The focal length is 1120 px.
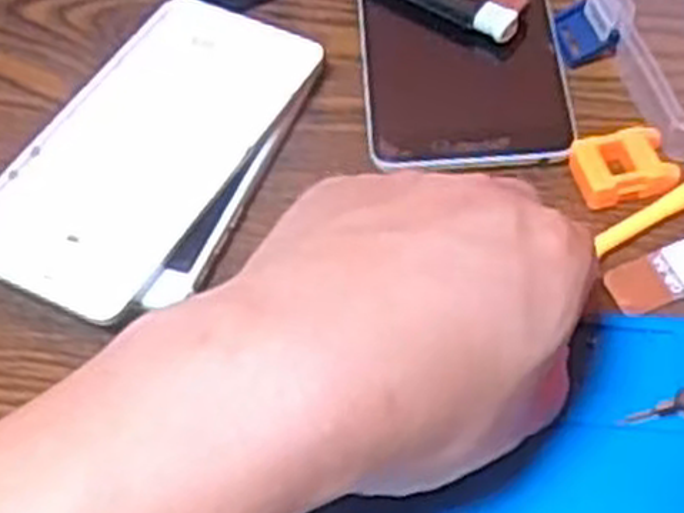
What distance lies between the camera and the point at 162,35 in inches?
17.63

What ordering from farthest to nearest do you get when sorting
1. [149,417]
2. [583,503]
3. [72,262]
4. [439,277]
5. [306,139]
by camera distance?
1. [306,139]
2. [72,262]
3. [583,503]
4. [439,277]
5. [149,417]

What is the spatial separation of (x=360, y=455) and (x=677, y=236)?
7.38 inches

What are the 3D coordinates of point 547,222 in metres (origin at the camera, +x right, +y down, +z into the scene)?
(0.055, -0.009, 0.299)

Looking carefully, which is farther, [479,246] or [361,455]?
[479,246]

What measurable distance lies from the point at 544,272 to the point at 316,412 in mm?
77

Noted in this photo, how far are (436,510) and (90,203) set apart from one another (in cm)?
16.8

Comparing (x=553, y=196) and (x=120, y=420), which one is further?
(x=553, y=196)

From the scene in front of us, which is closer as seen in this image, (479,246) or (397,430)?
(397,430)

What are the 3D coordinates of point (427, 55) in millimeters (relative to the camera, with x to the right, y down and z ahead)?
(34, -80, 446)

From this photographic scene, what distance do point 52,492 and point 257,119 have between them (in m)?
0.221

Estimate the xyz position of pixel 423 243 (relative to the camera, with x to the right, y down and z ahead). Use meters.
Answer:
(0.021, -0.003, 0.286)

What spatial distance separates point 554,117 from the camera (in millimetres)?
420

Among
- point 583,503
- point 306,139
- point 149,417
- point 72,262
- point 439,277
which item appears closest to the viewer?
point 149,417

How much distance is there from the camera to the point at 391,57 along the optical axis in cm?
44.6

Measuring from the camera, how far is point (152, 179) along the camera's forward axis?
40.9 cm

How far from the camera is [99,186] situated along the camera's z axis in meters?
0.409

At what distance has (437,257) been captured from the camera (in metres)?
0.282

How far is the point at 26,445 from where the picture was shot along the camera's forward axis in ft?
0.763

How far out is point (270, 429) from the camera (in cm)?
23.8

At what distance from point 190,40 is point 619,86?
0.168m

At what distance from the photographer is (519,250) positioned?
288mm

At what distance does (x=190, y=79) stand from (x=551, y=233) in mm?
187
